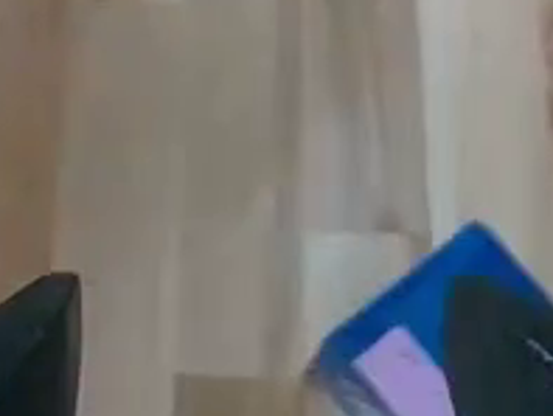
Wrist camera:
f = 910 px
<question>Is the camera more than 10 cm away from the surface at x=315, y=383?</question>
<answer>yes</answer>
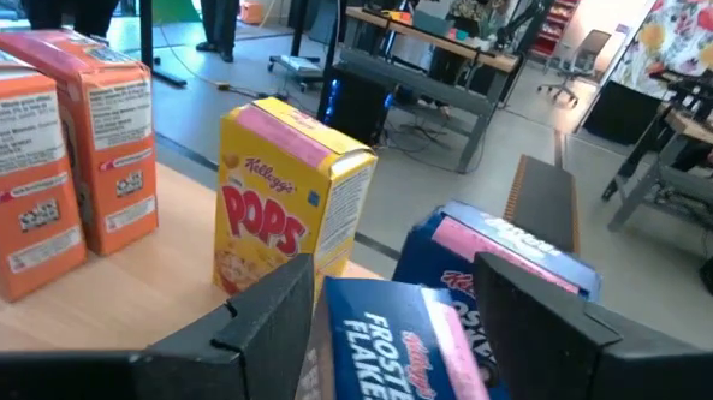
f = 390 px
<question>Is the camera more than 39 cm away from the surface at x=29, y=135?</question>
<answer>no</answer>
